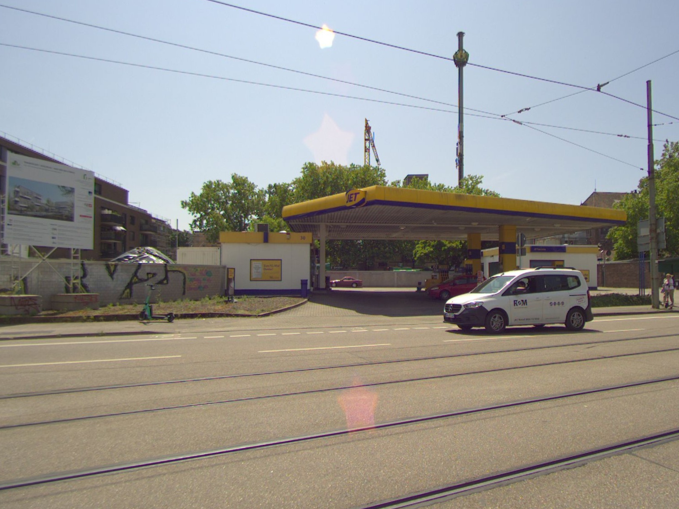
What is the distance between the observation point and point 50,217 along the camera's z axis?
17.0m

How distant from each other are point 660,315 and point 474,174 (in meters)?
55.5

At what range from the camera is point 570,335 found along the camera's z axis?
11.2m

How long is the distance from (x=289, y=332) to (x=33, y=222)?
1081cm

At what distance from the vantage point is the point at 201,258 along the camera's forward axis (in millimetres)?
26060

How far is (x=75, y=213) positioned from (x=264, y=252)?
1033 cm

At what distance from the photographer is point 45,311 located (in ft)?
50.6

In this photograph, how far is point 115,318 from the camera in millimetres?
15436

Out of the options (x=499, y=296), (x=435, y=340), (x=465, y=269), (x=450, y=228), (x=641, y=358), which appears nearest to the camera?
(x=641, y=358)

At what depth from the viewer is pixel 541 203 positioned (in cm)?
2522

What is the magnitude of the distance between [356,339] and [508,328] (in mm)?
4484

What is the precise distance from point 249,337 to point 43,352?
4.25 metres

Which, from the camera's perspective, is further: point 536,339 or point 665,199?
point 665,199

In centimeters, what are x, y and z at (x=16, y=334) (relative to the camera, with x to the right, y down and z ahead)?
(-850, 203, 1216)

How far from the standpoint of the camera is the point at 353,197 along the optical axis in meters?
22.0

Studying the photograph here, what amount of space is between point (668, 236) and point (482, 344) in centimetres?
5675

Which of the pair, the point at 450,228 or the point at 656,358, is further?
the point at 450,228

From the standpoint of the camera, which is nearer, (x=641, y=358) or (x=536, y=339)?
(x=641, y=358)

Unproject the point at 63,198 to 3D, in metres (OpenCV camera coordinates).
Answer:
(-10.39, -2.01, 17.48)

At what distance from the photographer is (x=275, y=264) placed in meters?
26.2

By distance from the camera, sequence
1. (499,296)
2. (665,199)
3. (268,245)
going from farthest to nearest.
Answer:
(665,199) → (268,245) → (499,296)

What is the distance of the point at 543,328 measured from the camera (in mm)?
12782

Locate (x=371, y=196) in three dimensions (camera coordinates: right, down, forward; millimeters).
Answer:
(1531, -2653, 21409)
